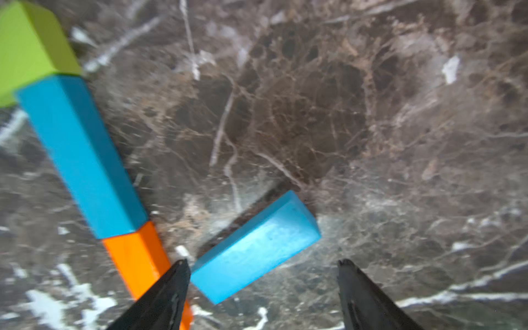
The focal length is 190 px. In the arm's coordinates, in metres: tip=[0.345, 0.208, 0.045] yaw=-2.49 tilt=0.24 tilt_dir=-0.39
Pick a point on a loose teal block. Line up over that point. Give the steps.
Loose teal block: pixel (254, 245)
Going straight down, the gripper lands at: (266, 248)
Gap right in the picture ≈ -0.007 m
Gap up in the picture ≈ 0.002 m
Picture right, in the arm's axes = (cos(yaw), sin(yaw)) = (cos(-2.49), sin(-2.49)) = (-0.795, -0.606)
Picture up, in the arm's axes = (-sin(yaw), cos(yaw)) = (0.606, -0.795)
Move = gap right × picture right + gap up × picture up = -0.007 × (-0.795, -0.606) + 0.002 × (0.606, -0.795) = (0.007, 0.003) m
Target = tip + move = (0.345, 0.208) + (0.007, 0.003) = (0.352, 0.211) m
Distance to move = √(0.007² + 0.003²) = 0.008 m
Already lined up (within 0.02 m)? 0.008 < 0.02, so yes
